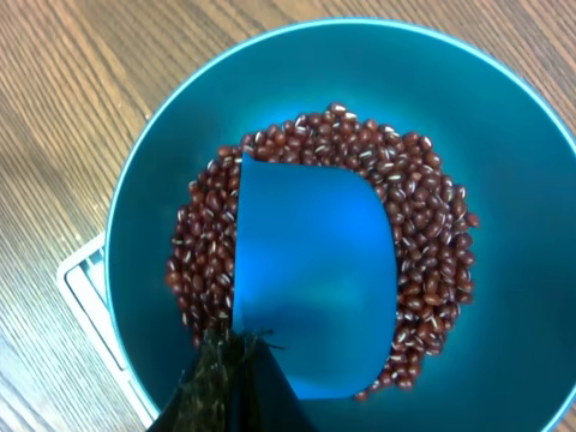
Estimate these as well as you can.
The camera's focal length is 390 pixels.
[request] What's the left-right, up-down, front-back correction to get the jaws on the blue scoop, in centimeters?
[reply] right 1.9 cm; up 1.1 cm; forward 1.8 cm
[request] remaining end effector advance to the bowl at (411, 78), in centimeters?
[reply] approximately 8.5 cm
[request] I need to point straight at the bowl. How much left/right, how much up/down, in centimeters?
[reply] right 6.4 cm; up 5.7 cm
